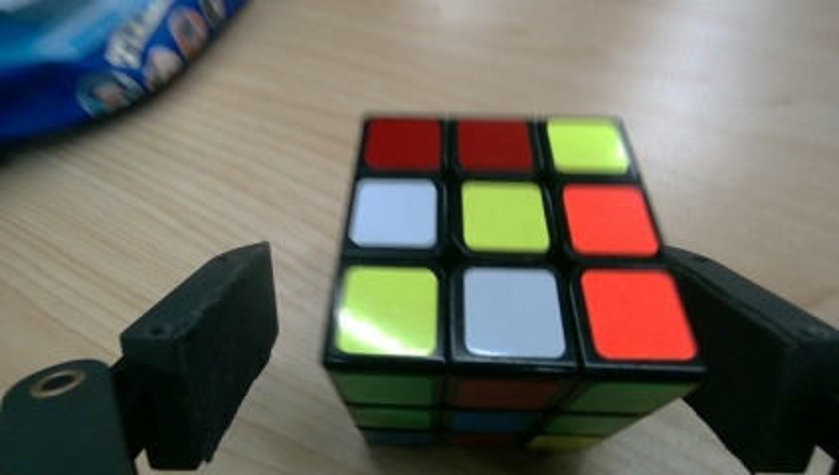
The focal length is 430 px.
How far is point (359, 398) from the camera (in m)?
0.07
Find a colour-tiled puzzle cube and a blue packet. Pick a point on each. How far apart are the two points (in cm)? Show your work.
Colour-tiled puzzle cube: at (511, 335), depth ≈ 5.6 cm
Blue packet: at (92, 52), depth ≈ 16.6 cm
Gap across the image ≈ 16.3 cm
Depth gap = 16.6 − 5.6 = 11.0 cm
Total distance = √(gap across the image² + depth gap²) = √(16.3² + 11.0²) = 19.7 cm
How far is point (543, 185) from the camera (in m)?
0.07
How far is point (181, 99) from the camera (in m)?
0.19
